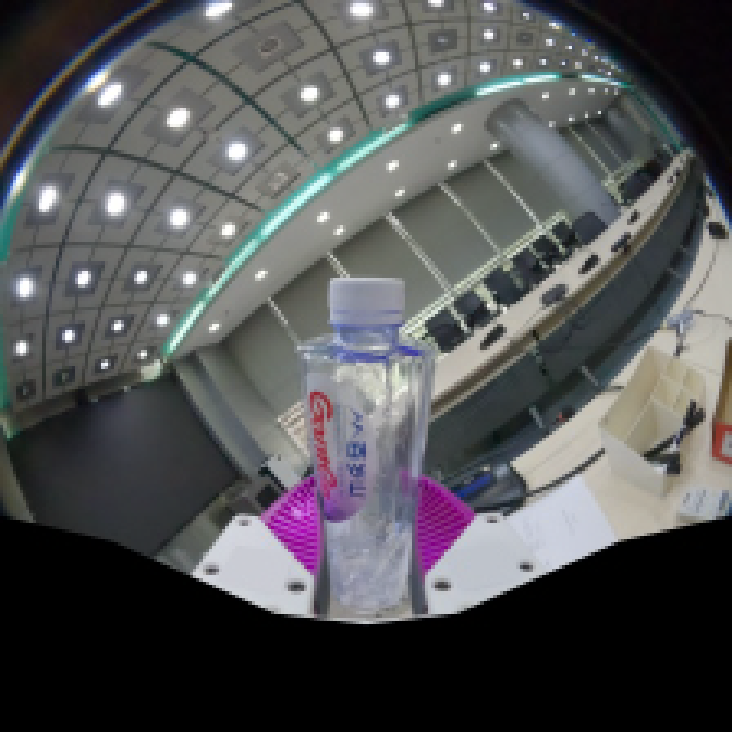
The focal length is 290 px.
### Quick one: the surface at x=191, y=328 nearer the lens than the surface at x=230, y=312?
yep

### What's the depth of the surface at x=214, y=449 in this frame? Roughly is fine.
approximately 4.0 meters

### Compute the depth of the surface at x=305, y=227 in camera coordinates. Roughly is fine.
approximately 3.5 meters

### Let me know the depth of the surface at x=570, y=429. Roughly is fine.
approximately 0.5 meters

